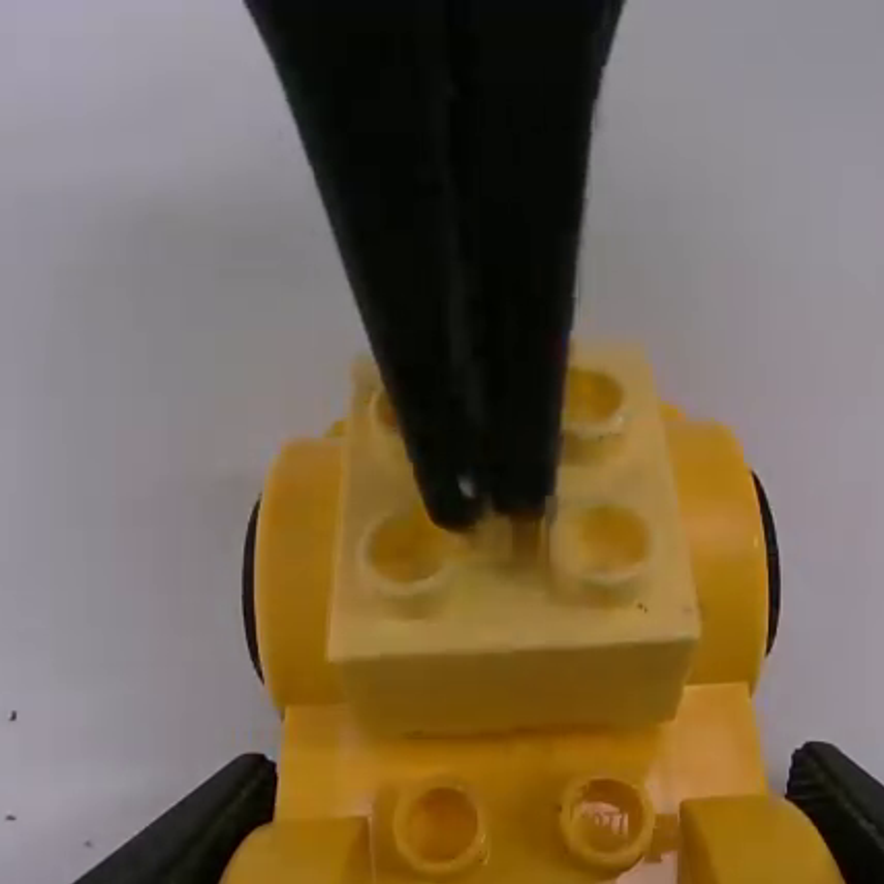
> Is the gap between the fingertips and the pale yellow brick at x=513, y=643 smaller than 7.1 cm?
A) Yes
B) No
A)
